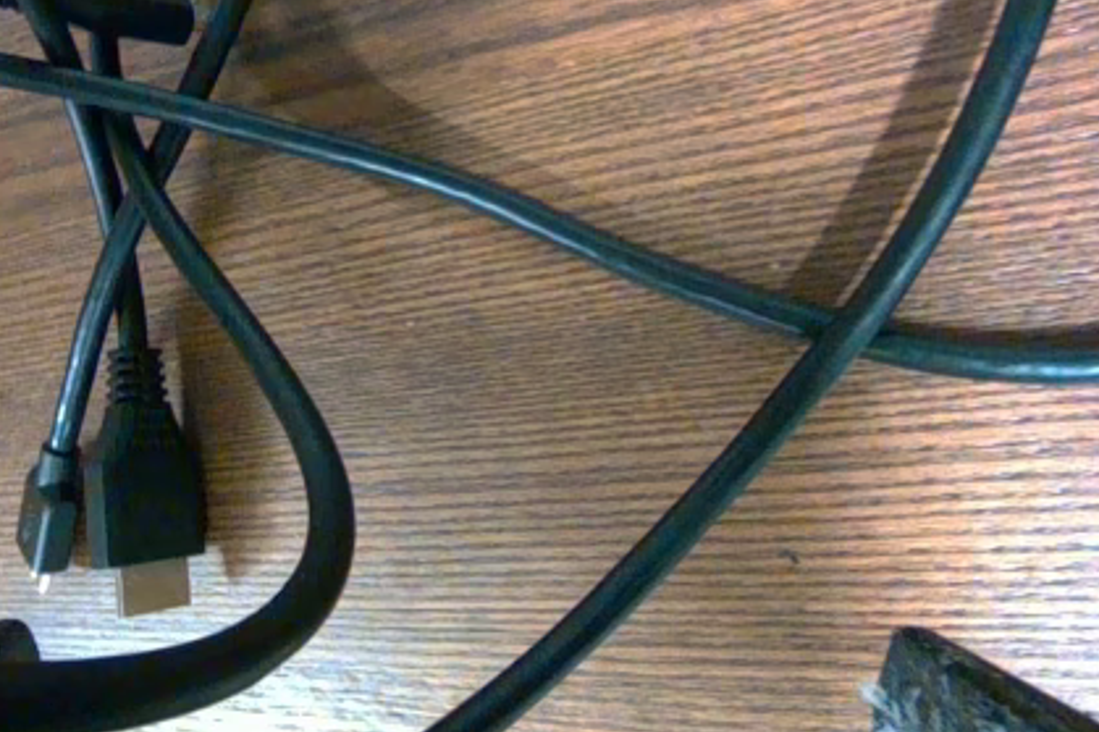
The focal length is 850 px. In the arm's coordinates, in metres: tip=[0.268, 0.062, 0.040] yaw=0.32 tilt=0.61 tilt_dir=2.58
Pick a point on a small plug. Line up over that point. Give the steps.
Small plug: pixel (45, 523)
Spot straight below the gripper: (589, 592)
Gap right in the image ≈ -0.114 m
Gap up in the image ≈ 0.005 m
Image right, in the arm's axes = (cos(yaw), sin(yaw)) = (cos(0.32), sin(0.32)) = (0.949, 0.315)
Image up, in the arm's axes = (-sin(yaw), cos(yaw)) = (-0.315, 0.949)
Move = gap right * image right + gap up * image up = -0.114 * (0.949, 0.315) + 0.005 * (-0.315, 0.949) = (-0.110, -0.031) m
New position = tip + move = (0.268, 0.062) + (-0.110, -0.031) = (0.158, 0.031) m
Length of the move = sqrt((-0.110)^2 + (-0.031)^2) = 0.114 m
Lined up before the move (within 0.02 m)? 0.114 >= 0.02, so no
